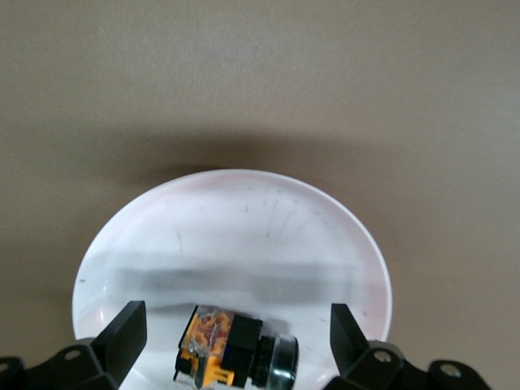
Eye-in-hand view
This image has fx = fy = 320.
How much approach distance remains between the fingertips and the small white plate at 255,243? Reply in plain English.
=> Depth-wise, along the approach, the small white plate at 255,243 lies in front of the fingers by 3.0 cm.
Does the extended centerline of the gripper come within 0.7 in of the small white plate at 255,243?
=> Nope.
